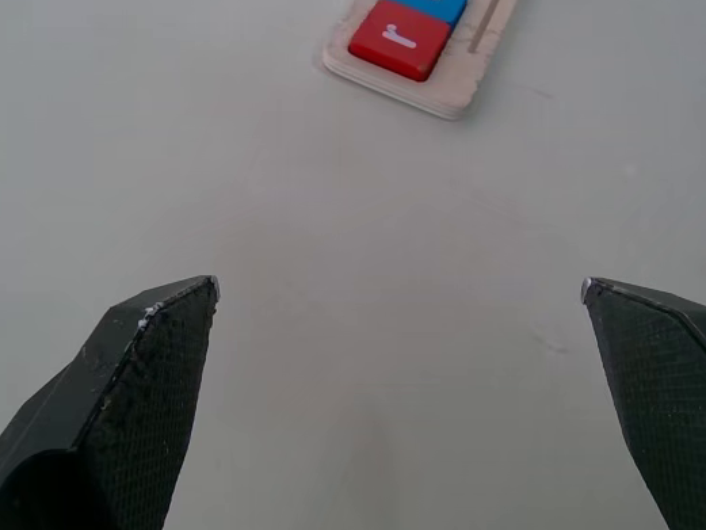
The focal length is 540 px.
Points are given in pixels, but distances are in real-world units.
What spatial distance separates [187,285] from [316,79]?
12.4cm

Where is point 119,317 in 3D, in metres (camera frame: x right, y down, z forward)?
(-0.032, 0.007, 0.073)

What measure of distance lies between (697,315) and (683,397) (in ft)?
0.038

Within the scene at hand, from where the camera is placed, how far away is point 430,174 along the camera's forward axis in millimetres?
180

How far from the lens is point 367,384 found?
141 mm

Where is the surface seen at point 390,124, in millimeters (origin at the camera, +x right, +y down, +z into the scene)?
(13, -50, 188)

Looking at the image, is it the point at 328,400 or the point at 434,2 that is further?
the point at 434,2

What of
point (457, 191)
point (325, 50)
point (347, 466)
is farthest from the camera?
point (325, 50)

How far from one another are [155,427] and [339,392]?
0.071 meters

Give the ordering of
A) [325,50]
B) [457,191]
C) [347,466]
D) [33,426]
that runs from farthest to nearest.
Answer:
[325,50] > [457,191] > [347,466] > [33,426]

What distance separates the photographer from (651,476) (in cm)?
8.0

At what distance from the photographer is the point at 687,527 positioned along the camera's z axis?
7.1 cm

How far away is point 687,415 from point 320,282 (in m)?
0.100

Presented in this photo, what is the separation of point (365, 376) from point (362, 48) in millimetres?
123

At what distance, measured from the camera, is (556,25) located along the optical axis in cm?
22.3

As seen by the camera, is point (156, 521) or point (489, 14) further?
point (489, 14)

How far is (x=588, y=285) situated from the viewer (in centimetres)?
9.9

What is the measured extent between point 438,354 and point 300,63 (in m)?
0.118

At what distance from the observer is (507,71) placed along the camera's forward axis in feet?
0.679

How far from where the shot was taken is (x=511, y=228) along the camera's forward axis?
0.173 meters

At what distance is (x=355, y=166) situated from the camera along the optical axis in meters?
0.178

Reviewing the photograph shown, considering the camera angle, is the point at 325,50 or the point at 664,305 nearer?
the point at 664,305

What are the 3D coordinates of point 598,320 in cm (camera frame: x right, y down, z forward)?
(4.4, 1.0, 9.6)
